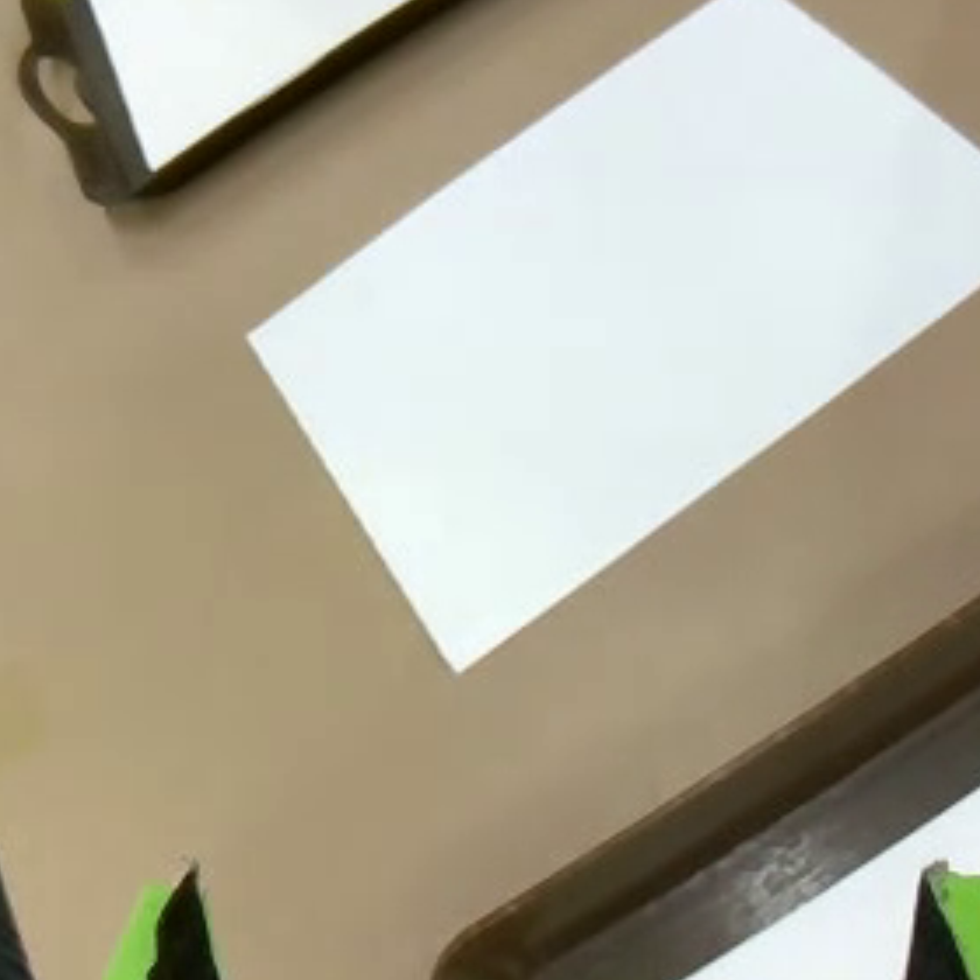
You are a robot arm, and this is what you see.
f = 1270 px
the paper at pixel (x=740, y=222) camera distance ... 52 centimeters
the paper at pixel (x=740, y=222) longest visible dimension ... 30 centimeters
